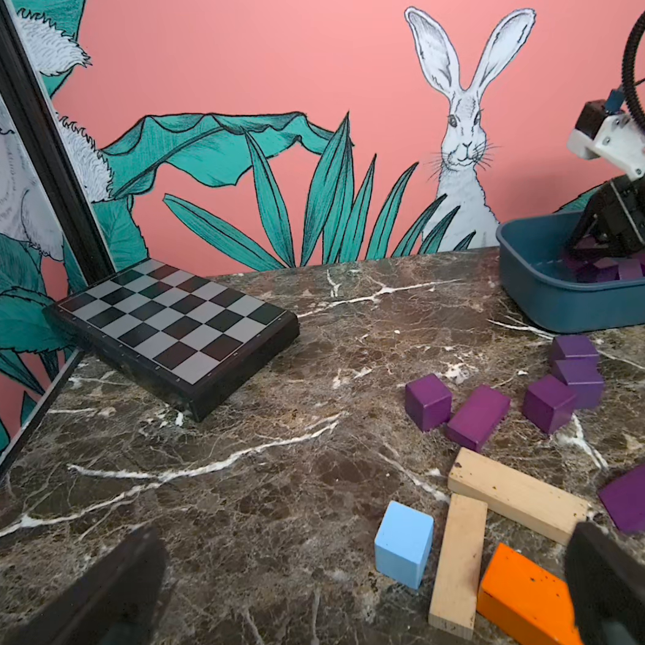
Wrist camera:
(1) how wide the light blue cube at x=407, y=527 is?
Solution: 3.1 centimeters.
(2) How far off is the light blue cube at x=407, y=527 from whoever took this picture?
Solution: 25.2 centimeters.
